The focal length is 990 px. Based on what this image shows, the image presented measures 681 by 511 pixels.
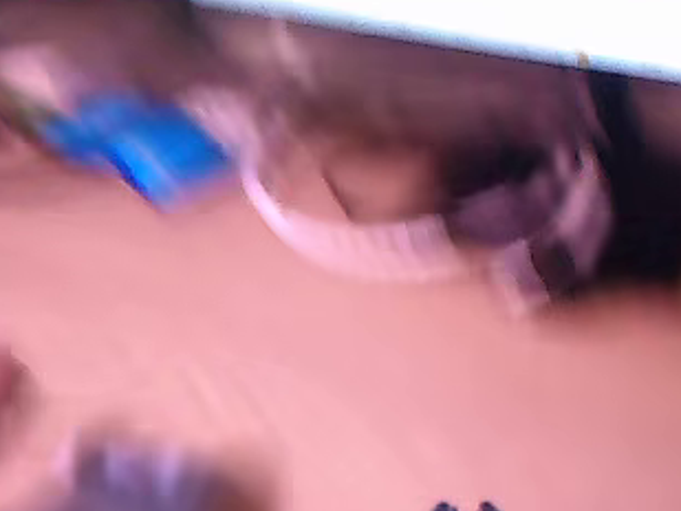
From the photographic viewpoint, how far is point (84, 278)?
61.7 centimetres

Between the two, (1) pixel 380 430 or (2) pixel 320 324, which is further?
(2) pixel 320 324

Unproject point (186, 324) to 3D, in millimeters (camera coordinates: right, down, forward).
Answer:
(-85, 39, 565)

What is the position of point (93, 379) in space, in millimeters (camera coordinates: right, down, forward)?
(-127, 65, 531)

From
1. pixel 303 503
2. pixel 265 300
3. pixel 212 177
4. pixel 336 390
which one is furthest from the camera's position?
pixel 212 177

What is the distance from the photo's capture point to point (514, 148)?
68.2 centimetres

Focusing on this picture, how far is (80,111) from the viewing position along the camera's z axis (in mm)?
724

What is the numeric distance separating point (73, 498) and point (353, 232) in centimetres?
25.8

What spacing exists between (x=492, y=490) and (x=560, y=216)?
21.2 cm

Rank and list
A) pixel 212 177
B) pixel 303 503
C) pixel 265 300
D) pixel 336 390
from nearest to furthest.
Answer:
pixel 303 503 < pixel 336 390 < pixel 265 300 < pixel 212 177

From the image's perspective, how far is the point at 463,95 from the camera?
711 mm

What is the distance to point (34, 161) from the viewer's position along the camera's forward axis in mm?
756

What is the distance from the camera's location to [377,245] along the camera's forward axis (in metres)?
0.613

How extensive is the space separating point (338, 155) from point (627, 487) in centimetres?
37.1

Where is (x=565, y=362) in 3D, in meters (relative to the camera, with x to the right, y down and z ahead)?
(0.115, 0.055, 0.501)

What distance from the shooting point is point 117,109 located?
74.0 cm

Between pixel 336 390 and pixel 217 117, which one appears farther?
pixel 217 117

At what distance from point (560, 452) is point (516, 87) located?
1.037 feet

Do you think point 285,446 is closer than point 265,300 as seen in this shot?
Yes

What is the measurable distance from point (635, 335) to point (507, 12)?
0.186 metres

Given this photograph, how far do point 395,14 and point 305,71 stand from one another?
8.02 inches

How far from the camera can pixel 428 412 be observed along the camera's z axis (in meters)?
0.480

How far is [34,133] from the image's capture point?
29.48 inches
